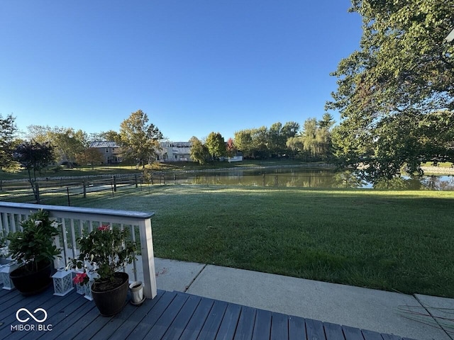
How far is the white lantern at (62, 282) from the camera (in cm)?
191.8
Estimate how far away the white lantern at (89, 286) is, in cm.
185.8
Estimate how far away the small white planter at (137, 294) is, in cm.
178.4
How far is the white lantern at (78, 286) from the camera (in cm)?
193.5
